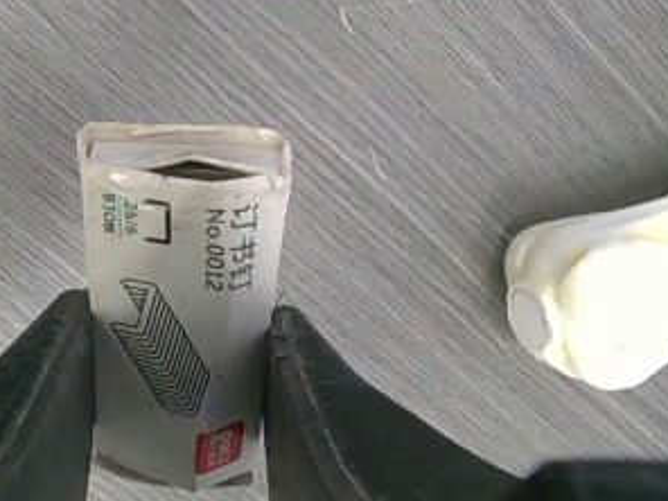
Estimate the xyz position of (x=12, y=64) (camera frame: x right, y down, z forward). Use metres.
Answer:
(-0.092, -0.054, 0.242)

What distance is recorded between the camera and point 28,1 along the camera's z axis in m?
0.241

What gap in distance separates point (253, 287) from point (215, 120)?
153 mm

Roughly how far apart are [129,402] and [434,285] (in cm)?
19.1

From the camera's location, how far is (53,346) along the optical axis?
0.370 ft

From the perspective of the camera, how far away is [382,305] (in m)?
0.305

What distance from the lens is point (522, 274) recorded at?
0.297 metres

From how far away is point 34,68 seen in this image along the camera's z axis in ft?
0.804

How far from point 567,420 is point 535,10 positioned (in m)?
0.150

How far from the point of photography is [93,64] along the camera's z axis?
25.2cm

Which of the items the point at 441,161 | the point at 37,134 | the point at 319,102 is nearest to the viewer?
the point at 37,134

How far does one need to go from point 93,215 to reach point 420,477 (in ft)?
0.214

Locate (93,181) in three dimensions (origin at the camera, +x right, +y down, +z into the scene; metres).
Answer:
(-0.034, -0.010, 0.120)

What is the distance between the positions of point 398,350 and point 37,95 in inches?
5.81

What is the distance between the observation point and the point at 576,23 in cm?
32.2

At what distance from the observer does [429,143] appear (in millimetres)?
304

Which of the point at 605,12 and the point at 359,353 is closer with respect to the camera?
the point at 359,353

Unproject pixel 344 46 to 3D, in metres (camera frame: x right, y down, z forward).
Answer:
(0.003, -0.066, 0.285)

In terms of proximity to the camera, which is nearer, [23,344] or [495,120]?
[23,344]

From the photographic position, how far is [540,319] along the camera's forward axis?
0.946 feet

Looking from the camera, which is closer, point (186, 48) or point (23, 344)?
point (23, 344)

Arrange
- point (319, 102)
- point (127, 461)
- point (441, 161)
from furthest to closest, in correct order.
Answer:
1. point (441, 161)
2. point (319, 102)
3. point (127, 461)

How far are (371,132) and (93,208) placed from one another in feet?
0.595
